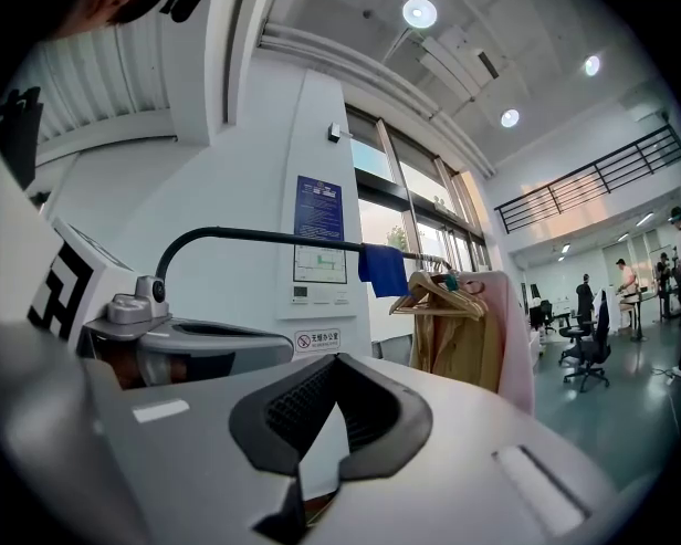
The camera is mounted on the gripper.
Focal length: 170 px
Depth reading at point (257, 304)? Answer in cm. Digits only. 72.4
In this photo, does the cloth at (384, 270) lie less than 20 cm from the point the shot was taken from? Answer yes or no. No.
